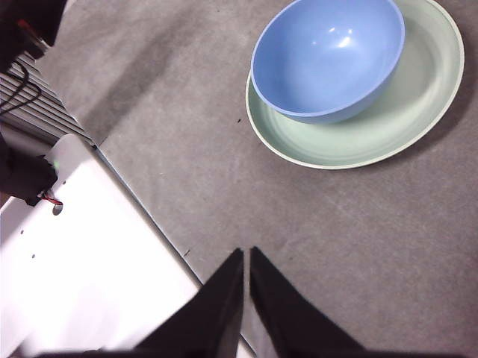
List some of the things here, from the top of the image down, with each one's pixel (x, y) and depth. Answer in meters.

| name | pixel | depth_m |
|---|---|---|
| blue bowl | [317, 61] | 0.345 |
| light green plate | [427, 78] | 0.303 |

